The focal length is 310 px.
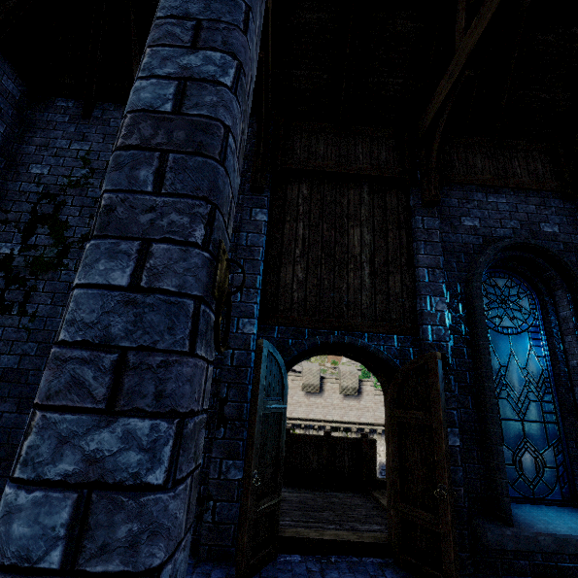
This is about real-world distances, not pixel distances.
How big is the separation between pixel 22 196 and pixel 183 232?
6.02m

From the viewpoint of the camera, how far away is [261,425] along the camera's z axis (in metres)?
3.94

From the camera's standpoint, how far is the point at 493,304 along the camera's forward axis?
5.53 meters

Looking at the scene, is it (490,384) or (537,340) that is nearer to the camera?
(490,384)

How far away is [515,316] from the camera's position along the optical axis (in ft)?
18.0

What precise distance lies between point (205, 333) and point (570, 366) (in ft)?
20.2

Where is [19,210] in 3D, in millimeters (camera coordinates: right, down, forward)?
(-4537, -1318, 5205)

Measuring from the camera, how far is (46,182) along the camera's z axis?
5.41 metres

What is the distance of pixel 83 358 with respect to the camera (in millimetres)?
983

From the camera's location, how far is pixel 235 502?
3.95m

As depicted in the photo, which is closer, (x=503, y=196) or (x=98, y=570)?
(x=98, y=570)

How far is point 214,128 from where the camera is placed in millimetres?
1324

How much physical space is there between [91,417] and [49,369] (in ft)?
0.72

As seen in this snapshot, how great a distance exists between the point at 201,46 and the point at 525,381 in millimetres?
6216

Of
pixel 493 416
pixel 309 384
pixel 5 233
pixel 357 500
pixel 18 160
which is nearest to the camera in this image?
pixel 493 416

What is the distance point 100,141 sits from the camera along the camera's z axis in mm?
5740

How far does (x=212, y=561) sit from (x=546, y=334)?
6.17 metres

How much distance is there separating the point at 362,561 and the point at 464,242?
16.5 ft

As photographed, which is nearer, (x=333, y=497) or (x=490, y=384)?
(x=490, y=384)

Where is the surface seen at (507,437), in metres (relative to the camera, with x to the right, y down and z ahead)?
(3.38, 2.31, 4.82)

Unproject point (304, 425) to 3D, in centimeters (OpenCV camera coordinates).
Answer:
(118, 1065, 2393)

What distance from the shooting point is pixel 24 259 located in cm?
493

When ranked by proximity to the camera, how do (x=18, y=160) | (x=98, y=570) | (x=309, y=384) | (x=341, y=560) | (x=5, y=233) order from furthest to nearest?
(x=309, y=384) > (x=18, y=160) > (x=5, y=233) > (x=341, y=560) > (x=98, y=570)
